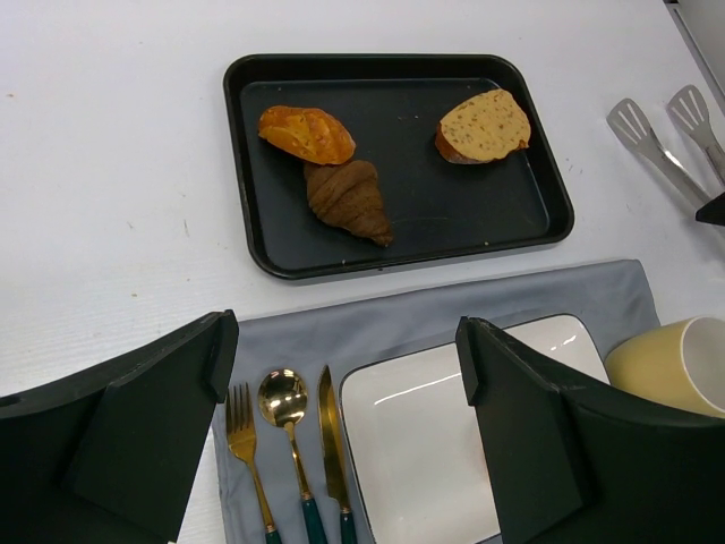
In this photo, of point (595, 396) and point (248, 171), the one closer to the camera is point (595, 396).
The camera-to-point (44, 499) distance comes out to 6.9 centimeters.
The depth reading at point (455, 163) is 47.9 centimeters.
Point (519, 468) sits 9.8 centimeters from the camera.
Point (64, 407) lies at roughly 7.2 centimeters from the camera.
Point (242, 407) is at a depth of 34.8 centimeters.
